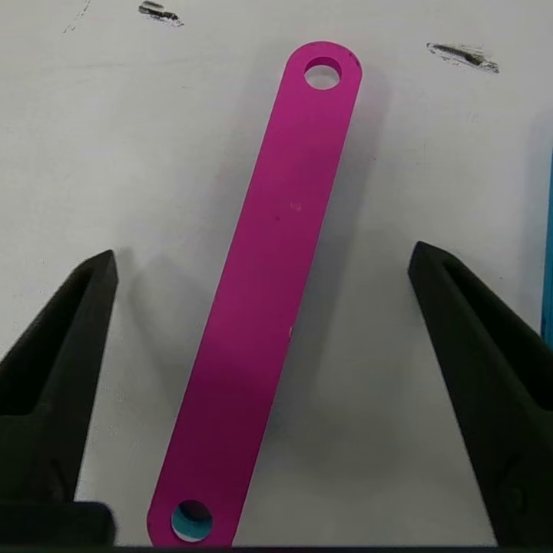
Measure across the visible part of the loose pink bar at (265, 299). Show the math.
True size ≈ 2.0 cm
Opposite edges: (218, 286), (299, 309)
Apparent size = √((299 - 218)² + (309 - 286)²) = 84 px
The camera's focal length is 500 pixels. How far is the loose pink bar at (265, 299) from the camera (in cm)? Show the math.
Distance = focal length × true size / apparent size = 500 × 2.0 / 84 = 11.9 cm
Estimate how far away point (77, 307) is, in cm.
10.8
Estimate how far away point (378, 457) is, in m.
0.119
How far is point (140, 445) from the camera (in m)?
0.125
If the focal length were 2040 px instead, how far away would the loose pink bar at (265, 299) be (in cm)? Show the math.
Distance = focal length × true size / apparent size = 2040 × 2.0 / 84 = 48.6 cm
